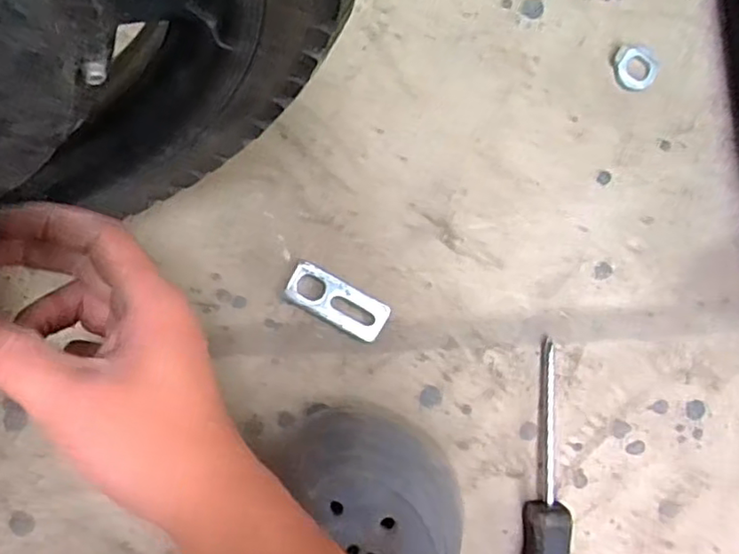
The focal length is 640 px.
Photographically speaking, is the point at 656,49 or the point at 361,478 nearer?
the point at 361,478

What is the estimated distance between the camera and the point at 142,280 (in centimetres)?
24.5

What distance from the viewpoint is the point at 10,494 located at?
353 millimetres

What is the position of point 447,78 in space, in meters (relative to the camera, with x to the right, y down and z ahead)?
(0.044, -0.112, 0.363)

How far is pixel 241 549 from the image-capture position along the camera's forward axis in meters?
0.227

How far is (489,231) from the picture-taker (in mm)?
373

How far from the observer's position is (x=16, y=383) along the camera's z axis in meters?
0.214

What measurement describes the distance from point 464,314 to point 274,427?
128mm

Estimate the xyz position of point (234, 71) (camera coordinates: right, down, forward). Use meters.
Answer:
(-0.046, -0.070, 0.215)

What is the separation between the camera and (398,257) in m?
0.369

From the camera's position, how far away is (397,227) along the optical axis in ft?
1.197

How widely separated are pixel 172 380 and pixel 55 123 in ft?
0.318

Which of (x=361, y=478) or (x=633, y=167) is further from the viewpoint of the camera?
(x=633, y=167)

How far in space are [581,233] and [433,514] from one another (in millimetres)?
180

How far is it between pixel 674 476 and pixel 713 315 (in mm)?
102

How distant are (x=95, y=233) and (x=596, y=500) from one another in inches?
12.78

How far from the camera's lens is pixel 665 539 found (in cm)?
40.1

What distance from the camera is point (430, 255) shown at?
37.1cm

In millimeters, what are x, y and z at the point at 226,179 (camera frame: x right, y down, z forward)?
(-79, -54, 352)

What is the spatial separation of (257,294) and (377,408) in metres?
0.096

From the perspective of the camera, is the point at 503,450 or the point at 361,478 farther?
the point at 503,450
